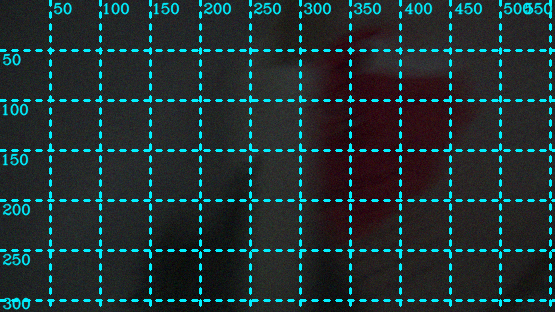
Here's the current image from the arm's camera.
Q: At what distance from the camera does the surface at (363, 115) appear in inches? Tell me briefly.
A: Somewhere near 8.3 inches.
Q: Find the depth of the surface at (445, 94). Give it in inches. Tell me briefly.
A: The surface at (445, 94) sits about 8.1 inches away.
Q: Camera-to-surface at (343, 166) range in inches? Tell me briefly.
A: It's 9.1 inches away.
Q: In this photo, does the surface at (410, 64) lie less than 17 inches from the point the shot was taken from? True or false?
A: true
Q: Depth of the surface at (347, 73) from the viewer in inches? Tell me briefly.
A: 8.4 inches, roughly.
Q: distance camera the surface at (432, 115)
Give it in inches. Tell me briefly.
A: The surface at (432, 115) sits about 8.2 inches away.
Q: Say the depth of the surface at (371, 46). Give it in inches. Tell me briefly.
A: It's about 8.0 inches away.
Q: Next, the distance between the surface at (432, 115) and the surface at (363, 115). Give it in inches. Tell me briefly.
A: That's roughly 2.7 inches.
